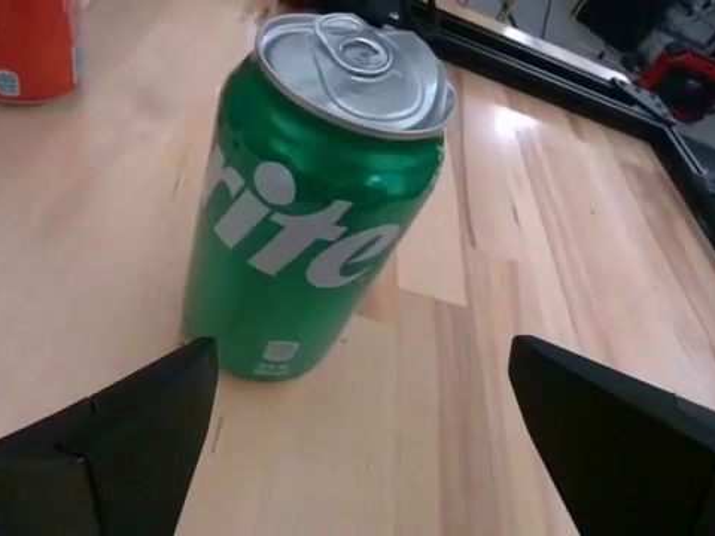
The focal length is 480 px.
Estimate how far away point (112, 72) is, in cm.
29.0
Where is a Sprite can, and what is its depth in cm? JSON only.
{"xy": [321, 195], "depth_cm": 11.5}
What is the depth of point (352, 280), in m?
0.143
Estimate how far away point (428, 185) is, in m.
0.126
